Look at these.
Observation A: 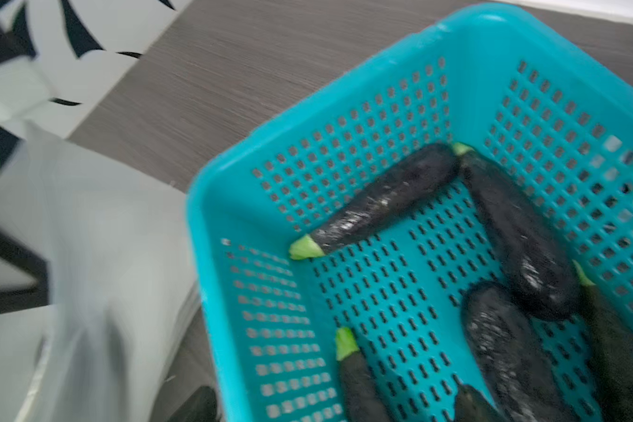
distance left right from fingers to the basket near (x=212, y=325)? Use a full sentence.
Measured sideways from the fingers, the position of the basket near (x=212, y=325) is 74 mm left.
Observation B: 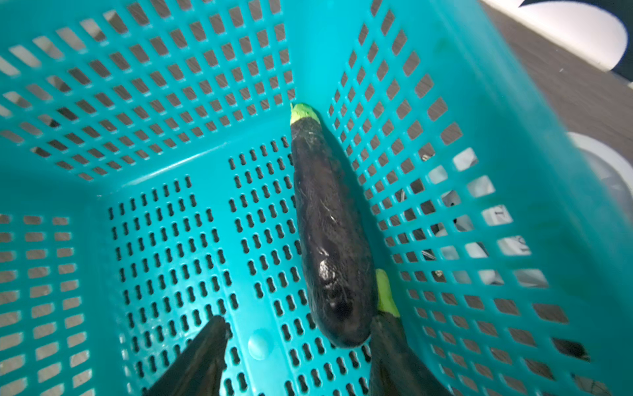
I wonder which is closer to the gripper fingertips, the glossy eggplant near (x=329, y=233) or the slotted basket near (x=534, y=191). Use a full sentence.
Between the glossy eggplant near (x=329, y=233) and the slotted basket near (x=534, y=191), the end effector is closest to the glossy eggplant.
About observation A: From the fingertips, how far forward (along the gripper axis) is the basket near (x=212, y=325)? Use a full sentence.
Measured along the approach axis, the fingertips are short of the basket near (x=212, y=325) by 71 mm.
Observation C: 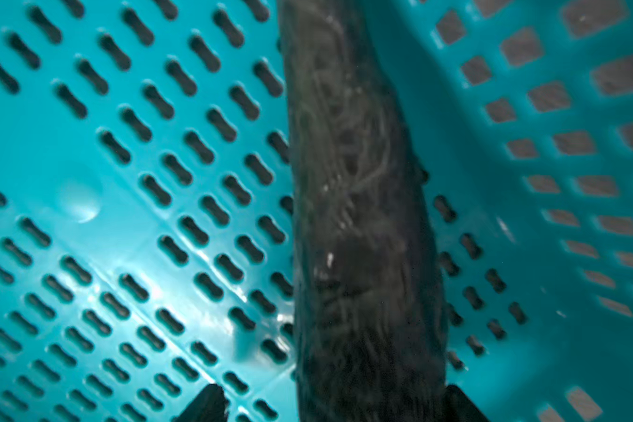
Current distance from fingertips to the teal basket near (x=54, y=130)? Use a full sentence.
The distance separating the teal basket near (x=54, y=130) from the fingertips is 111 mm.
